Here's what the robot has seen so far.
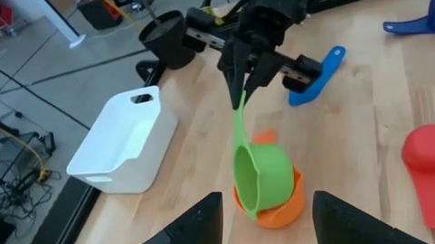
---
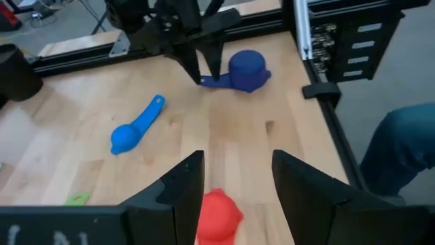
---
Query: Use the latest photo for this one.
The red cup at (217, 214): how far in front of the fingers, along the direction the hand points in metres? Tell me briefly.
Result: 0.109 m.
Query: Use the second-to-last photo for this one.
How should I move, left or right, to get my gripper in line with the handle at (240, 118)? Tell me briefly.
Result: Left for the handle at (240, 118).
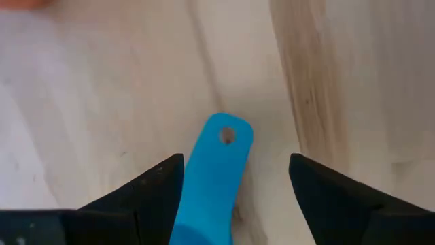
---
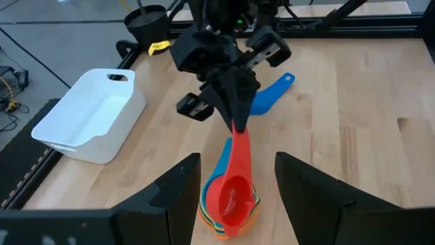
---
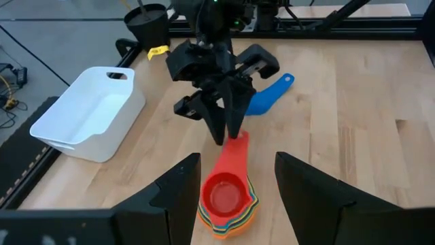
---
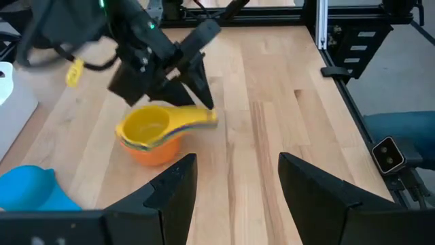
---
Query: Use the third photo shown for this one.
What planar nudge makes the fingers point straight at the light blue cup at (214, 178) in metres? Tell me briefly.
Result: 0.013 m to the left and 0.016 m down, roughly.
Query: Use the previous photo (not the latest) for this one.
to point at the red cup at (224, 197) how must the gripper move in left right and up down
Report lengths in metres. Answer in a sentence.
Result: Shift it 0.003 m to the left and 0.136 m down.
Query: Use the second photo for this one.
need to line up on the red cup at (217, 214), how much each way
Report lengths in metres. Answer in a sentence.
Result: Move 0.012 m to the left and 0.132 m down to align with the red cup at (217, 214).
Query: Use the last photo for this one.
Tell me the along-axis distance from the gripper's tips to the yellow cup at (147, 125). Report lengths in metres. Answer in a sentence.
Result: That'd be 0.218 m.
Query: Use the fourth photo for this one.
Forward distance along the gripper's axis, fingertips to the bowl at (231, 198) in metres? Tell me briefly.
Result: Roughly 0.139 m ahead of the tips.
